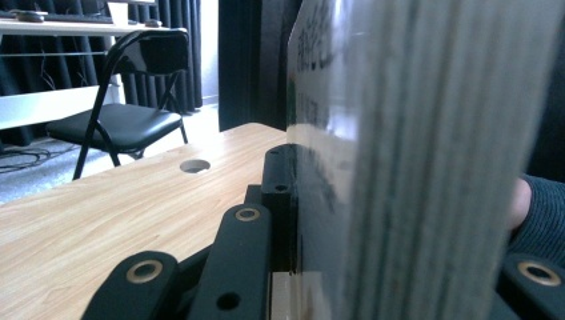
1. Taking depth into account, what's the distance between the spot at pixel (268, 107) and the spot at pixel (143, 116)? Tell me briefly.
64.8 cm
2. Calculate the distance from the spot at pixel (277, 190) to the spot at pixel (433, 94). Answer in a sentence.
My estimate is 6.0 cm.
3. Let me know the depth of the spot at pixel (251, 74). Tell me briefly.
Around 138.7 cm.
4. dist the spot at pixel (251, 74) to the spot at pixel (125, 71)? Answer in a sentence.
It comes to 62.2 cm.
